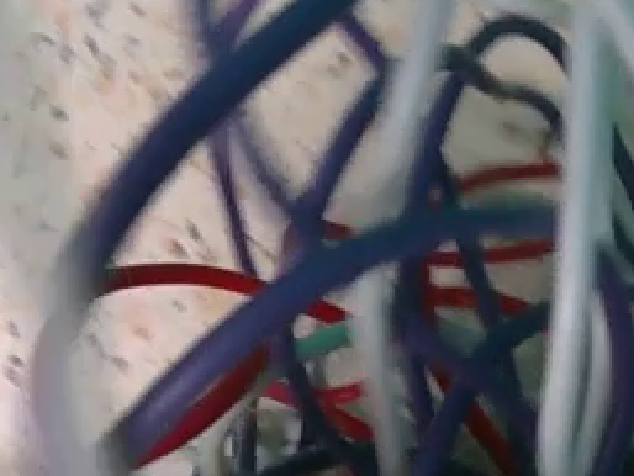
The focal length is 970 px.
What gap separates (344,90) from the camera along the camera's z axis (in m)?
0.114

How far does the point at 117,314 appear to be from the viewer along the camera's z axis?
12.5cm

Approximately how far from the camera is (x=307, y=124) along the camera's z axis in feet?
0.381

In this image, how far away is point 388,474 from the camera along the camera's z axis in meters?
0.077

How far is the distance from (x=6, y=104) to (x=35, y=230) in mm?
17

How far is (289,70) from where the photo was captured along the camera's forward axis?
118 millimetres

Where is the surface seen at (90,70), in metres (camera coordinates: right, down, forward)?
(-0.028, -0.021, 0.129)

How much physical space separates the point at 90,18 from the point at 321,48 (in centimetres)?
3.2

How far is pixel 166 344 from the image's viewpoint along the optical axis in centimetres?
12.2

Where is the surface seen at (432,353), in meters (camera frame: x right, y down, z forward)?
(0.009, 0.009, 0.075)

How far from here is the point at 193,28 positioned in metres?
0.121

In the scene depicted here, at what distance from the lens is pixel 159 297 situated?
123mm

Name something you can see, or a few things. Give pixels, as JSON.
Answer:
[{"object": "cables", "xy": [435, 403]}]
